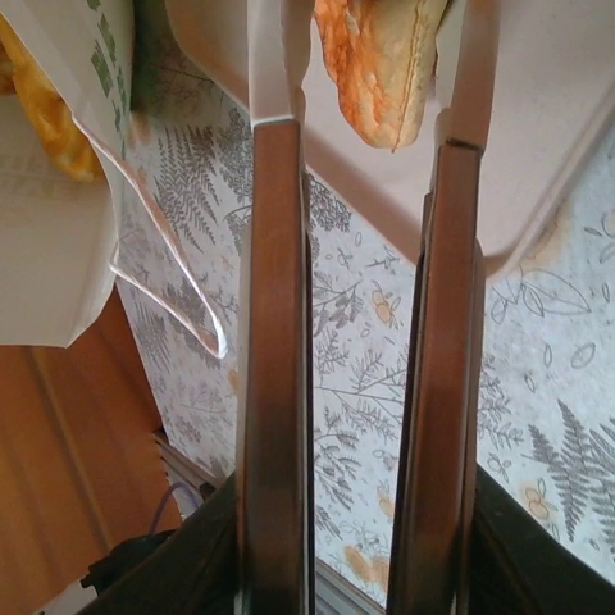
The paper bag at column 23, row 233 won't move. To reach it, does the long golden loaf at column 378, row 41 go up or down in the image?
Down
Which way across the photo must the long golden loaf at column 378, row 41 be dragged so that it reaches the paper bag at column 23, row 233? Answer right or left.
Left
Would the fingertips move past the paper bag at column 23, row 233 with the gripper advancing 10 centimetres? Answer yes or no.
No
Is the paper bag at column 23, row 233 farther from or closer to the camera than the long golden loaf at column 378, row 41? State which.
Farther
